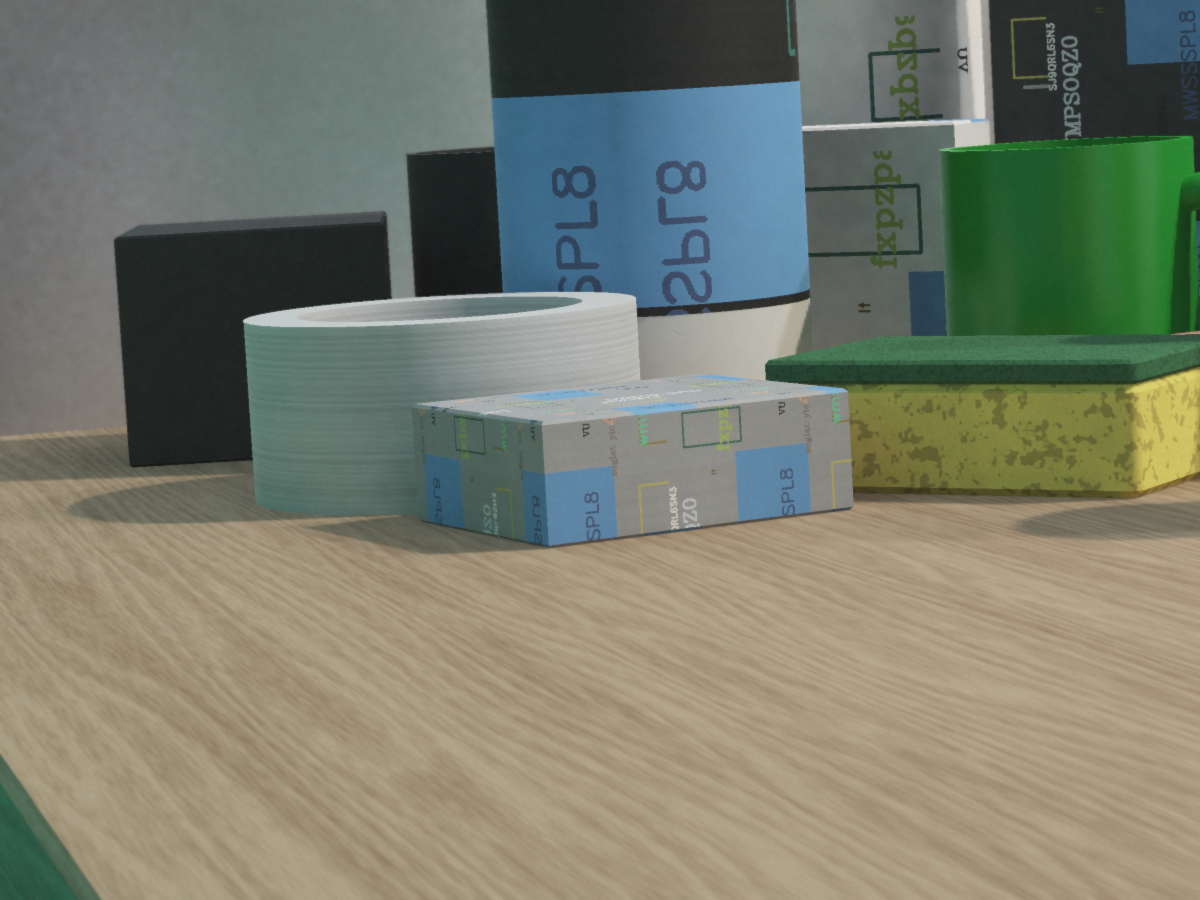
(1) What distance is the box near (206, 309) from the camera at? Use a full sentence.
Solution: From the viewpoint of this photo, the box near (206, 309) is 1.046 metres away.
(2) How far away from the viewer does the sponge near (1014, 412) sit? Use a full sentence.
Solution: In this image, the depth of the sponge near (1014, 412) is roughly 0.869 metres.
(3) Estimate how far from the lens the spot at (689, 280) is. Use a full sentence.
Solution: The spot at (689, 280) appears at a camera distance of 0.988 metres.
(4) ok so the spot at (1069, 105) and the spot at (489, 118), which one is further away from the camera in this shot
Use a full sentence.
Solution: Of the spot at (1069, 105) and the spot at (489, 118), the one sitting further away is the spot at (489, 118).
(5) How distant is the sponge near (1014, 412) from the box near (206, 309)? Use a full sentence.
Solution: Going straight from the box near (206, 309) to the sponge near (1014, 412) covers 0.280 metres.
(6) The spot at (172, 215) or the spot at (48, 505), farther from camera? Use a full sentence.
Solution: Of the spot at (172, 215) and the spot at (48, 505), the more distant from the viewpoint is the spot at (172, 215).
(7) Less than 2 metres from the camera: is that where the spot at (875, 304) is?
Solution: yes
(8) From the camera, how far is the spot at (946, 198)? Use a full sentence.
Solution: Seen from the camera, the spot at (946, 198) lies at a depth of 1.006 metres.
